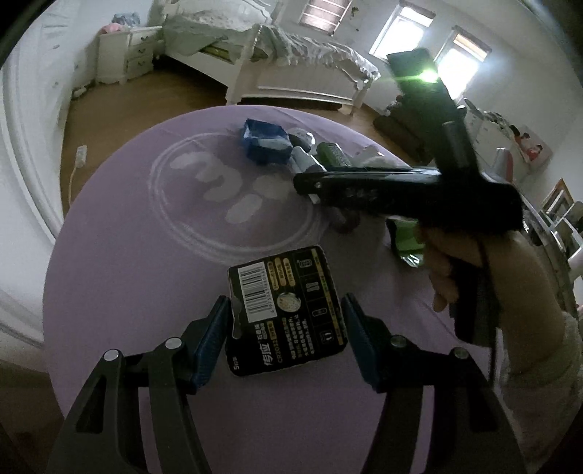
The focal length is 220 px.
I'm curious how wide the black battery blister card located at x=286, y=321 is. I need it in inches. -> 2.2 in
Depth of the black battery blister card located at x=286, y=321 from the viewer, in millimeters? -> 107 mm
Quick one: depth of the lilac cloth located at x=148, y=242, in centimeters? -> 11.9 cm
